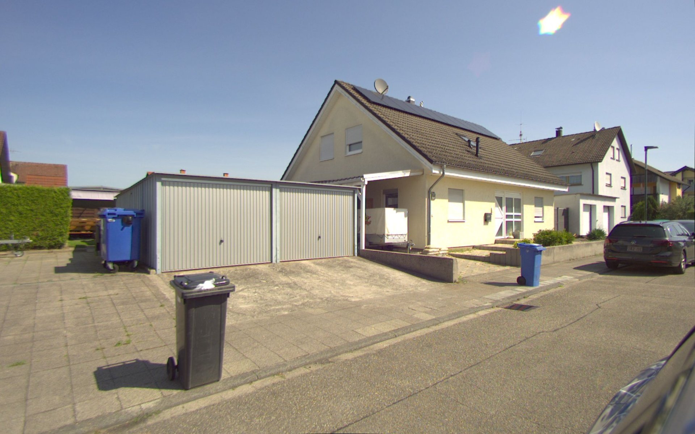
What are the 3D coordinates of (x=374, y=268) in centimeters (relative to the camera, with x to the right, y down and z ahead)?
(83, 140, 932)

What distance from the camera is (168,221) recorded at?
25.2 feet

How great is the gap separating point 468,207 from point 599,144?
2712 cm

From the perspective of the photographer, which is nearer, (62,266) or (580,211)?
(62,266)

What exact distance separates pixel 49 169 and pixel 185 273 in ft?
161

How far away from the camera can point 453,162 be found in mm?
13118

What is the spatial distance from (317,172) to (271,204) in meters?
9.62

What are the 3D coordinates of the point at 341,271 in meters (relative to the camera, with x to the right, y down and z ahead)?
(-0.03, 1.37, 8.77)

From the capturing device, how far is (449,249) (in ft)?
45.0

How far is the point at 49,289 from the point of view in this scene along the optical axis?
595 cm

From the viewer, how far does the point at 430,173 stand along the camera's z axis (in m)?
13.3

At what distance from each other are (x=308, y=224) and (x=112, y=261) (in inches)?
181

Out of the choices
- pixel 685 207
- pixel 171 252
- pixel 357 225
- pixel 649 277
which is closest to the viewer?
pixel 171 252

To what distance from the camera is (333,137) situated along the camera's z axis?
1769 centimetres

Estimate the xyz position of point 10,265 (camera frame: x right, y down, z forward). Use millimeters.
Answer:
(-7699, 1176, 8332)

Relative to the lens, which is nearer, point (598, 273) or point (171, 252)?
point (171, 252)

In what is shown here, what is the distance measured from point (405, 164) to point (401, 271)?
18.7ft

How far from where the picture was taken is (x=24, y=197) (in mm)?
10681

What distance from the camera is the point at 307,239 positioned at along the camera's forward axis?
9.89 m

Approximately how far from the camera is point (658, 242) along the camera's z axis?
9.56 meters

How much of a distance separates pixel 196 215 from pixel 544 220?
18163mm

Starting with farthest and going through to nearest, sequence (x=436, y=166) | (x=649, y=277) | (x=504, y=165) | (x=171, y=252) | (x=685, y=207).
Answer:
(x=685, y=207) > (x=504, y=165) > (x=436, y=166) > (x=649, y=277) > (x=171, y=252)
